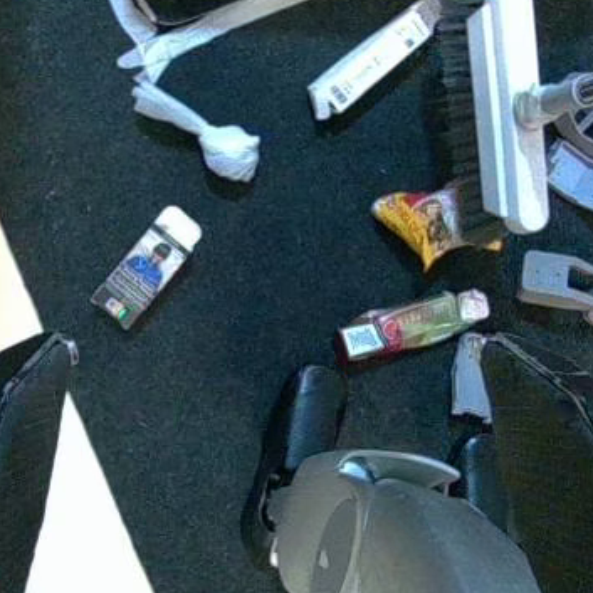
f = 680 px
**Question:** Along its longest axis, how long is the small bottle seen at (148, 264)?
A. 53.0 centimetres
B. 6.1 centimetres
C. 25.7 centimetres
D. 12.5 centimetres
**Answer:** D

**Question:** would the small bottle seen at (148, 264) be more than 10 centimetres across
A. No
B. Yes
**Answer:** A

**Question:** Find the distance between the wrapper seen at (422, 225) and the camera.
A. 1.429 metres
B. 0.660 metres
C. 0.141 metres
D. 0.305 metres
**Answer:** B

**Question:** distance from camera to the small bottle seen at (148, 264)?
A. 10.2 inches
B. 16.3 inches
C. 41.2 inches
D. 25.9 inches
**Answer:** D

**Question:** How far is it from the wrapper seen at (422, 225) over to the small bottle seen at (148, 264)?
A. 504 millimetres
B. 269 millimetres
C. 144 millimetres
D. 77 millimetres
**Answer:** B

